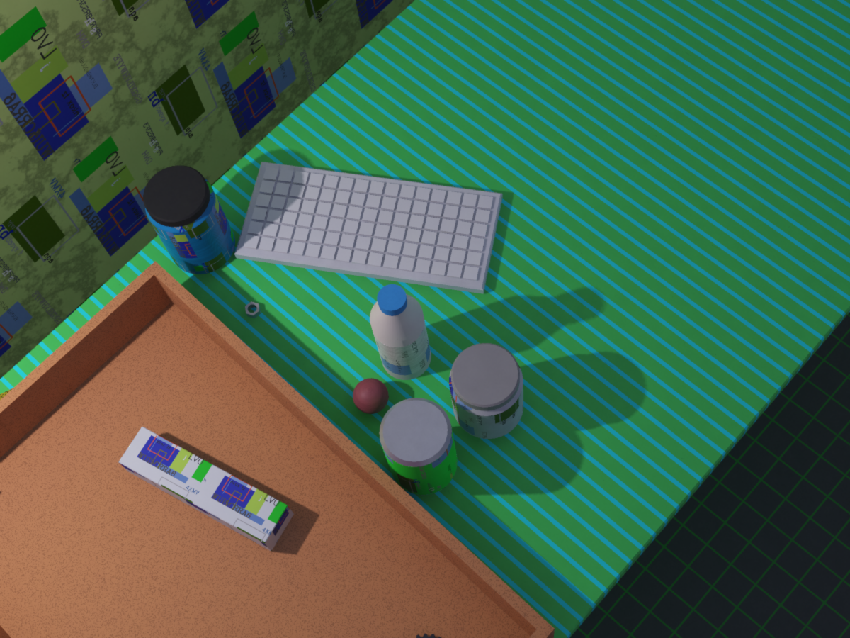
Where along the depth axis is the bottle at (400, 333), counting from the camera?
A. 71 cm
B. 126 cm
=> B
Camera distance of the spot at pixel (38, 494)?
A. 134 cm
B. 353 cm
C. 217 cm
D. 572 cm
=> A
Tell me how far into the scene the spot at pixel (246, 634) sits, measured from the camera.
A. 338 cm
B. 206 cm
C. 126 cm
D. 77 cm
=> C
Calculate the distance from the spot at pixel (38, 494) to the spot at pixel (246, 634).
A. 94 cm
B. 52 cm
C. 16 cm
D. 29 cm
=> D
